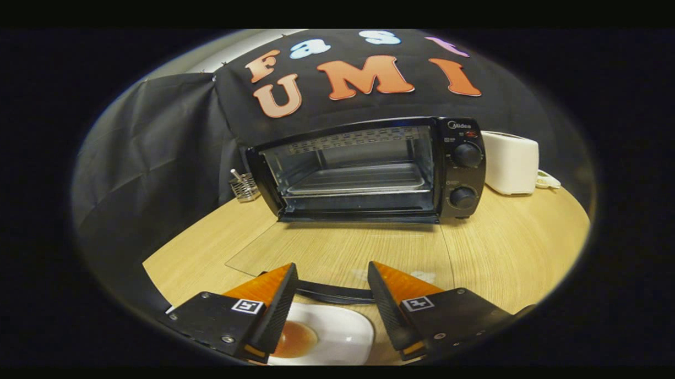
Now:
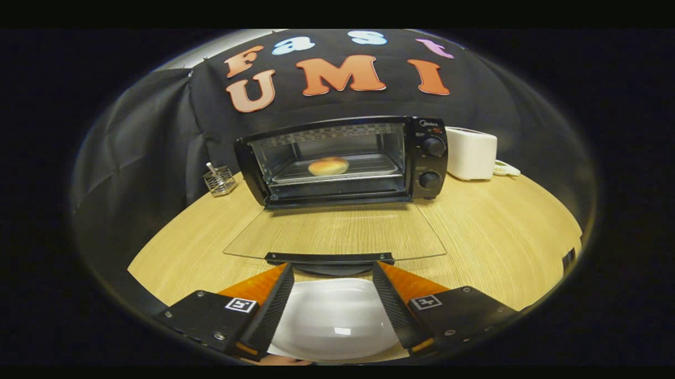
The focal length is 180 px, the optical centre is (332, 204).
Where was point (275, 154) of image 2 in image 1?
[297, 162]
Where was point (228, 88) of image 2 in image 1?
[255, 93]
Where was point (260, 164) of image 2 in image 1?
[273, 174]
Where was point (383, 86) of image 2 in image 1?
[411, 88]
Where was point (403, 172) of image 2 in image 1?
[432, 187]
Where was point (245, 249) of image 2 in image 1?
[251, 262]
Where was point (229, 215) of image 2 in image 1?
[248, 224]
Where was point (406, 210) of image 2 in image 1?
[431, 232]
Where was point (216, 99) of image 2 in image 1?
[244, 104]
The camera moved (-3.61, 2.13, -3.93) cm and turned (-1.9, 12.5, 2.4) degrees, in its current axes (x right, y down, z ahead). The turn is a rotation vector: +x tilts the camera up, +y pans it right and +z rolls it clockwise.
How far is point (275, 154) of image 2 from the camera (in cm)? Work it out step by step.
Same point in image 1: (297, 162)
Lens distortion: too large to triangulate
Estimated depth ≈ 37.3 cm
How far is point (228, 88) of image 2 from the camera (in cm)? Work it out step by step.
Same point in image 1: (255, 93)
Lens distortion: too large to triangulate
Estimated depth ≈ 68.8 cm
